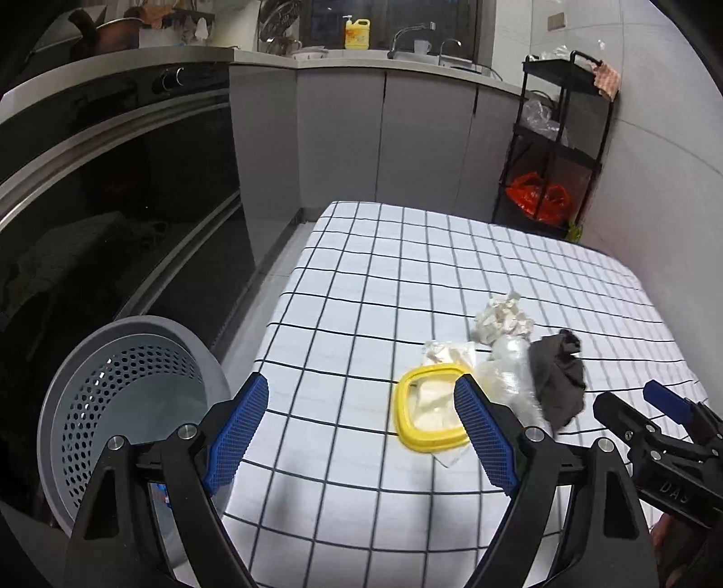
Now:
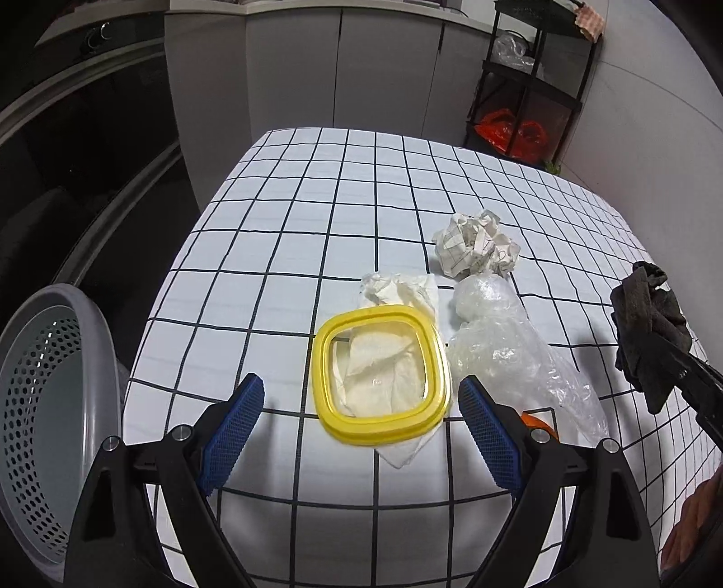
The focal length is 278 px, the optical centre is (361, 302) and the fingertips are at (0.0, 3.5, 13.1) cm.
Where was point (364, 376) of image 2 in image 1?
[428, 407]
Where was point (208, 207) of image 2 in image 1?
[294, 272]
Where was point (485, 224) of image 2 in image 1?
[510, 306]
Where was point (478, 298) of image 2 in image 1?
[499, 349]
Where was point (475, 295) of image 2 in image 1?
[498, 347]
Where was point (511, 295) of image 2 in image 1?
[522, 348]
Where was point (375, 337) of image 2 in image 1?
[435, 383]
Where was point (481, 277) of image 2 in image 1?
[505, 338]
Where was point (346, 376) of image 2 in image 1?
[417, 408]
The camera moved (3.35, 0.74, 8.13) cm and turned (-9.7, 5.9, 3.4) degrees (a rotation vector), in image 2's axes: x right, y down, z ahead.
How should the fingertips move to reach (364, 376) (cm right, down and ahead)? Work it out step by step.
Match in image 1: (428, 407)
Lens distortion: too large to triangulate
Depth by eye ≈ 13.7 cm
Right of the camera = (x − centre x) × depth ÷ focal length = (364 − 361) × 13.7 ÷ 278 = 0.1 cm
Down from the camera = (y − centre y) × depth ÷ focal length = (376 − 302) × 13.7 ÷ 278 = 3.6 cm
Offset = (right, down, depth) − fingertips = (0.1, 3.6, 13.7) − (0.0, 3.5, 13.1) = (0.1, 0.1, 0.6) cm
Between the fingers? maybe
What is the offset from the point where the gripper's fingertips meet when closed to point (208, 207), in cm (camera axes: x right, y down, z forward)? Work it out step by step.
Match in image 1: (294, 272)
Lens distortion: too large to triangulate
Depth by eye ≈ 23.3 cm
Right of the camera ≈ -15.2 cm
Down from the camera ≈ -9.4 cm
Offset = (right, down, depth) − fingertips = (-15.2, -9.4, 23.3) − (0.0, 3.5, 13.1) = (-15.2, -12.9, 10.2) cm
Between the fingers? no
